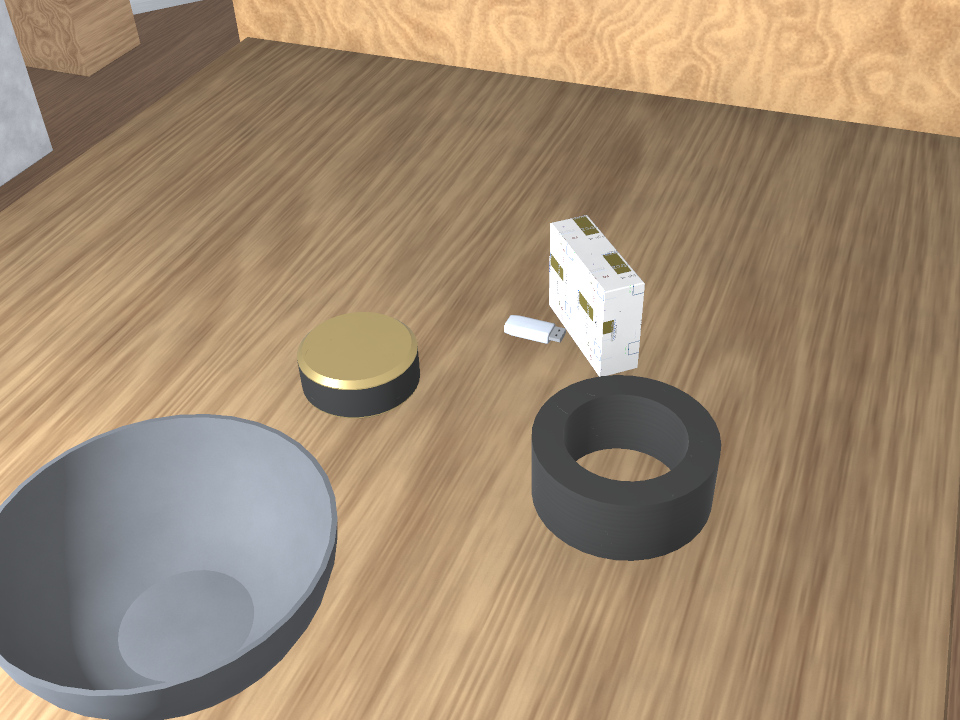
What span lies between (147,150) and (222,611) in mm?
596

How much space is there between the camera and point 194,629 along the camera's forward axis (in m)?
0.582

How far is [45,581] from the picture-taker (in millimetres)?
576

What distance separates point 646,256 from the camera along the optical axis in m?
0.862

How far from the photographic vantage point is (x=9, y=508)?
0.560 m

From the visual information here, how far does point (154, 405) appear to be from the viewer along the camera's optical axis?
0.736 metres

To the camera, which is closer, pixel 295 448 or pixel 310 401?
pixel 295 448

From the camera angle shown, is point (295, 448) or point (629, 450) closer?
point (295, 448)

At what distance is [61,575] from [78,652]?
4.7 centimetres

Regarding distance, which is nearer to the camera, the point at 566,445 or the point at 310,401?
the point at 566,445

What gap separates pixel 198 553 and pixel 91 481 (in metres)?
0.075

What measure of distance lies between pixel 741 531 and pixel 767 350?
0.181m

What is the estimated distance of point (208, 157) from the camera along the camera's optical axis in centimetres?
101.9

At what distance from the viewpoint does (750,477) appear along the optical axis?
0.664 meters

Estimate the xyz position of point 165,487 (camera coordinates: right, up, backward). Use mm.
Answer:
(-190, -77, -623)

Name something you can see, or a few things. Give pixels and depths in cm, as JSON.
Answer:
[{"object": "can", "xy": [359, 365], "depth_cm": 70.9}]

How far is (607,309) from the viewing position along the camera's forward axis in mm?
706

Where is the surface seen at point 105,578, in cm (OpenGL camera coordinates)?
(-21.8, -12.7, -60.1)
